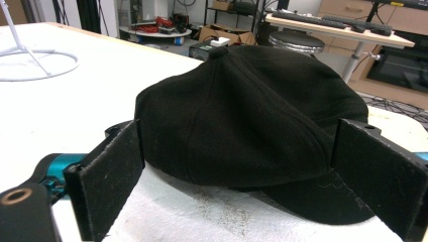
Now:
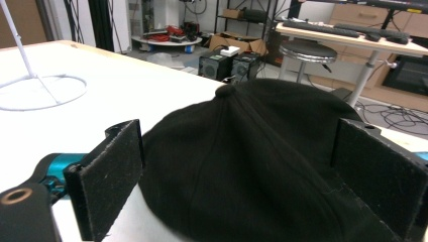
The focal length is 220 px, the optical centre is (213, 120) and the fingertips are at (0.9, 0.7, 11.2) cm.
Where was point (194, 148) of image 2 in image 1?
[189, 101]
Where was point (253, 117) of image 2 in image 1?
[245, 73]
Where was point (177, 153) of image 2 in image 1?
[173, 105]
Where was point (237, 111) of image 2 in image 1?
[230, 68]
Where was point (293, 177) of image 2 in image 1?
[283, 119]
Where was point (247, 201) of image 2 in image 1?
[241, 141]
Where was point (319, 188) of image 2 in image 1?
[307, 125]
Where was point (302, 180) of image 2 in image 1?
[291, 121]
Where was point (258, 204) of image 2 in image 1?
[251, 143]
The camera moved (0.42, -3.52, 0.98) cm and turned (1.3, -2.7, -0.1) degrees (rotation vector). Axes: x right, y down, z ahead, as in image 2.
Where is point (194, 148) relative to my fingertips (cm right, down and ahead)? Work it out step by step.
Match in image 1: (189, 101)
Lens distortion: small
With the camera's turn undone = (189, 101) rotated by (-1.3, 2.7, 0.1) degrees = (200, 106)
Disparity in y = 106 - 148 = -42 px
Pixels from centre = 106 - 120 = -14 px
Depth = (focal length * move down - pixels from centre * move ahead) / disparity = (220 * (-3.52) - (-14) * 0.98) / (-42) = (-774.4 - (-13.72)) / (-42) = -760.68 / (-42) = 18.1 cm
Right of the camera = (x - centre x) * depth / focal length = (194 - 213) * 18.1 / 220 = -1.6 cm
Down from the camera = (y - centre y) * depth / focal length = (148 - 120) * 18.1 / 220 = 2.3 cm
From the fingertips = (right, down, depth) - fingertips = (-1.6, 2.3, 18.1) - (0.9, 0.7, 11.2) = (-2.5, 1.6, 6.9) cm
If I closed now, would that point be between the fingertips? no
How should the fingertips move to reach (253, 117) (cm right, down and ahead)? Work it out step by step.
Match in image 1: (245, 73)
Lens distortion: small
With the camera's turn undone = (245, 73) rotated by (-1.3, 2.7, 0.1) degrees = (256, 78)
Disparity in y = 78 - 117 = -39 px
Pixels from centre = 78 - 120 = -42 px
Depth = (focal length * move down - pixels from centre * move ahead) / disparity = (220 * (-3.52) - (-42) * 0.98) / (-39) = (-774.4 - (-41.16)) / (-39) = -733.24 / (-39) = 18.8 cm
Right of the camera = (x - centre x) * depth / focal length = (253 - 213) * 18.8 / 220 = 3.4 cm
Down from the camera = (y - centre y) * depth / focal length = (117 - 120) * 18.8 / 220 = -0.3 cm
From the fingertips = (right, down, depth) - fingertips = (3.4, -0.3, 18.8) - (0.9, 0.7, 11.2) = (2.5, -1.0, 7.6) cm
If I closed now, would that point be between the fingertips? no
